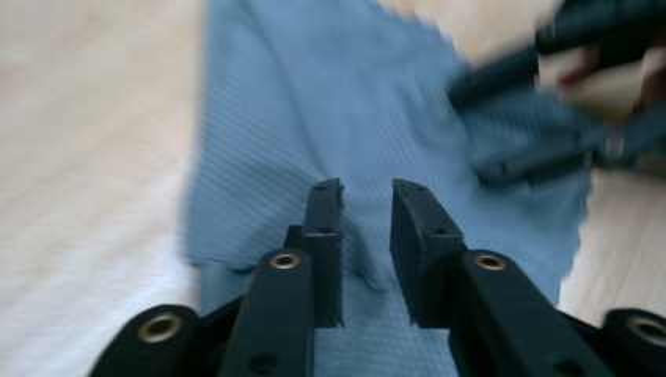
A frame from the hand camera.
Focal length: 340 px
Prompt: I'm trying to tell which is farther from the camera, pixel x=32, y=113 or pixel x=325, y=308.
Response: pixel x=32, y=113

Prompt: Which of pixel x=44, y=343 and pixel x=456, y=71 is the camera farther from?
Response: pixel x=456, y=71

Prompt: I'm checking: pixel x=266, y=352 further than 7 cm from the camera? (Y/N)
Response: N

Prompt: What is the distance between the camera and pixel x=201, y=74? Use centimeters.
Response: 16.8 cm

